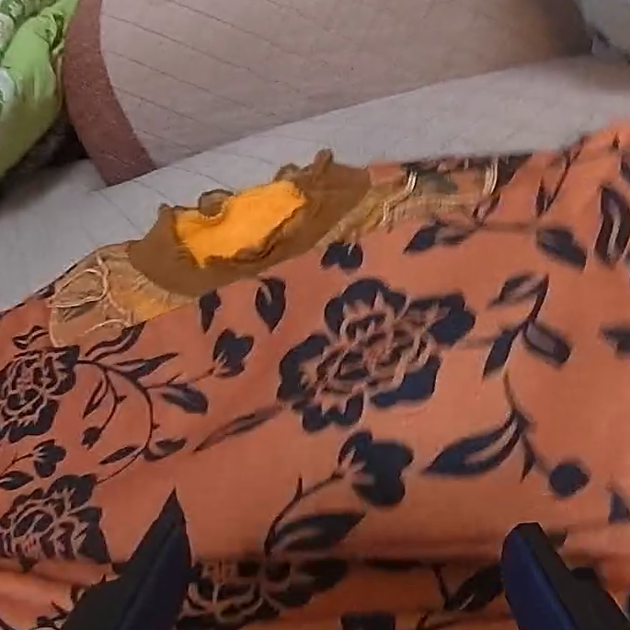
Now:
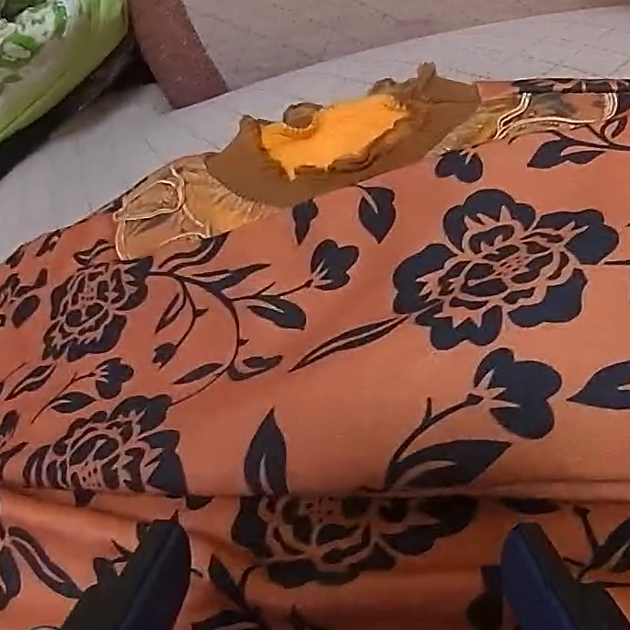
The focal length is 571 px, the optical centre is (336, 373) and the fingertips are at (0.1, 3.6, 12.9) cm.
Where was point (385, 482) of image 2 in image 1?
[265, 549]
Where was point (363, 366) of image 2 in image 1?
[251, 448]
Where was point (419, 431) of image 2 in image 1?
[292, 505]
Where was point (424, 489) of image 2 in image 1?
[301, 553]
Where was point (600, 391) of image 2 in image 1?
[448, 463]
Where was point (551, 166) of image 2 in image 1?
[425, 250]
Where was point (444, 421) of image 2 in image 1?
[312, 496]
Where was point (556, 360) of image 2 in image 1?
[410, 438]
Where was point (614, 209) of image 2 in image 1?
[477, 290]
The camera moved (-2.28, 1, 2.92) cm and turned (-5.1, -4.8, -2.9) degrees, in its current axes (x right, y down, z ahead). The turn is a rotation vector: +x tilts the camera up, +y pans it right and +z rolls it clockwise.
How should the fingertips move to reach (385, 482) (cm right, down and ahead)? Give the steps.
Match in image 1: (265, 549)
Lens distortion: small
With the camera's turn undone = (265, 549) rotated by (5.1, 4.8, 2.9) degrees = (307, 491)
Disparity in x = 307 - 385 = -78 px
Pixels from centre = 307 - 336 = -29 px
Depth = (focal length × move right - pixels from centre × move ahead) / disparity = (571 × (-2.28) - (-29) × 2.92) / (-78) = (-1301.88 - (-84.68)) / (-78) = -1217.2 / (-78) = 15.6 cm
Right of the camera = (x - centre x) × depth / focal length = (385 - 336) × 15.6 / 571 = 1.3 cm
Down from the camera = (y - centre y) × depth / focal length = (482 - 373) × 15.6 / 571 = 3.0 cm
From the fingertips = (right, down, depth) - fingertips = (1.3, 3.0, 15.6) - (0.1, 3.6, 12.9) = (1.2, -0.6, 2.7) cm
Between the fingers? no
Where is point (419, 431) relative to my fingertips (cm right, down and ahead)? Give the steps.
Match in image 1: (292, 505)
Lens distortion: small
With the camera's turn undone = (292, 505) rotated by (5.1, 4.8, 2.9) degrees = (335, 451)
Disparity in x = 335 - 419 = -84 px
Pixels from centre = 335 - 336 = -1 px
Depth = (focal length × move right - pixels from centre × move ahead) / disparity = (571 × (-2.28) - (-1) × 2.92) / (-84) = (-1301.88 - (-2.92)) / (-84) = -1298.96 / (-84) = 15.5 cm
Right of the camera = (x - centre x) × depth / focal length = (419 - 336) × 15.5 / 571 = 2.3 cm
Down from the camera = (y - centre y) × depth / focal length = (431 - 373) × 15.5 / 571 = 1.6 cm
From the fingertips = (right, down, depth) - fingertips = (2.3, 1.6, 15.5) - (0.1, 3.6, 12.9) = (2.2, -2.0, 2.6) cm
Between the fingers? no
